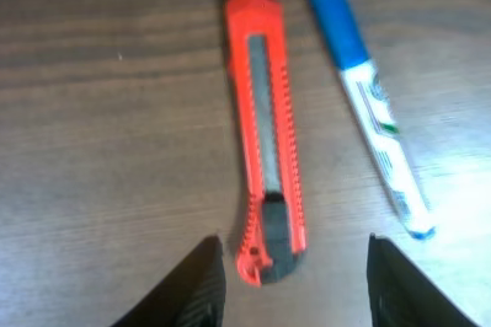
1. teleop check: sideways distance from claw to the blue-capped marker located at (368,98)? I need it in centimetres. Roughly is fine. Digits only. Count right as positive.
3
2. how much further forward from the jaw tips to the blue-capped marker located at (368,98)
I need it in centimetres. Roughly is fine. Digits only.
10
